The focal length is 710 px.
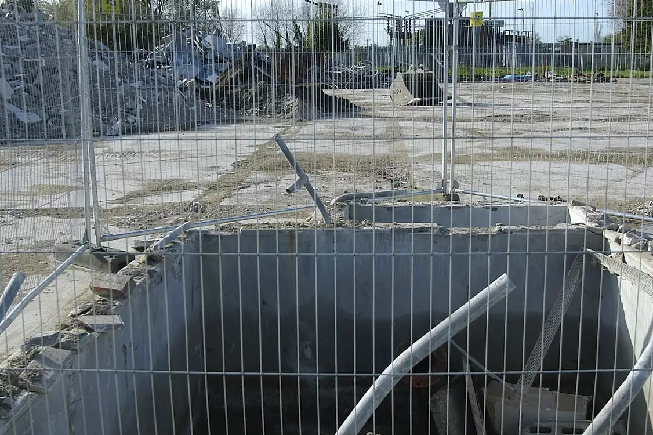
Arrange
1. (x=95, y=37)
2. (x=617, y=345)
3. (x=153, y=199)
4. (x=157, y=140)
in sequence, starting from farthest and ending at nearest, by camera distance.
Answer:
(x=153, y=199)
(x=617, y=345)
(x=95, y=37)
(x=157, y=140)

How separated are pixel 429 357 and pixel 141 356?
2.25 meters

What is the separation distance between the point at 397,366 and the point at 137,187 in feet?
30.8

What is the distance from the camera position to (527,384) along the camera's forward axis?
5261 mm

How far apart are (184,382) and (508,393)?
261 cm

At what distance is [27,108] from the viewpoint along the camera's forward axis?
5753 mm

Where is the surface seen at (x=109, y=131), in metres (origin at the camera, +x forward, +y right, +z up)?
(7.22, -2.17, 0.86)

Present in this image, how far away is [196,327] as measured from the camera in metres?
6.30

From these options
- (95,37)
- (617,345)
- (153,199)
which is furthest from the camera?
(153,199)

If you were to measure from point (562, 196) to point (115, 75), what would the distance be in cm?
703

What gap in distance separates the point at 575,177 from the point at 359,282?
746cm

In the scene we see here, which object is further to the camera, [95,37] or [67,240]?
[67,240]

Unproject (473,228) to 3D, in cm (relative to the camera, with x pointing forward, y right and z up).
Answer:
(665, 139, -11)

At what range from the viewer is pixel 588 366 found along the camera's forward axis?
22.3ft

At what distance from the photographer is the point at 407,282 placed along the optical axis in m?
6.63

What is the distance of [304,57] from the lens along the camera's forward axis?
18.1ft

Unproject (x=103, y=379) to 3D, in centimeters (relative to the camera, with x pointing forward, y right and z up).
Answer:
(444, -138, -101)

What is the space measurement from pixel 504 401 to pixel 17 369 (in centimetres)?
327

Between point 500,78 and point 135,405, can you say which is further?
point 500,78

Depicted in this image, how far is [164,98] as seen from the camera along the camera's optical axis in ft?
20.3

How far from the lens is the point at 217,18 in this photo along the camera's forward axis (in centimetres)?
425

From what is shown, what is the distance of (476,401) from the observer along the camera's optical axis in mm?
5516

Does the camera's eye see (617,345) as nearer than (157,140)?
No
